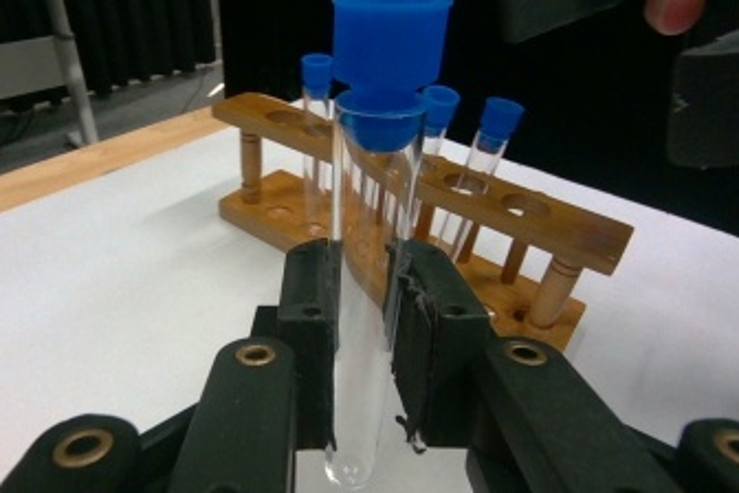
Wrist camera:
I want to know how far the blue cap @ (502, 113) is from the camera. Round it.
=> 21 cm
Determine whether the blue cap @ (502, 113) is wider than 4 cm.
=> No
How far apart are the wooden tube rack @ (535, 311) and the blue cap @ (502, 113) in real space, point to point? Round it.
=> 10 cm
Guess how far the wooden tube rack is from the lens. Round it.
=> 24 cm
